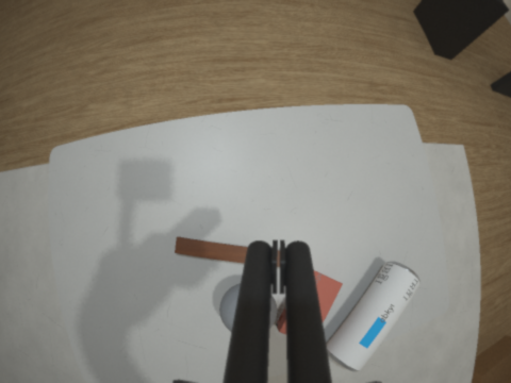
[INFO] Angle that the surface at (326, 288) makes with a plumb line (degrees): 90°
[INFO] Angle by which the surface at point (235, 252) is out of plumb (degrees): 90°
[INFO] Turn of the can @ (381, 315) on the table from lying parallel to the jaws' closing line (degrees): 52°
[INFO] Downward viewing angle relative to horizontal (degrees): 79°
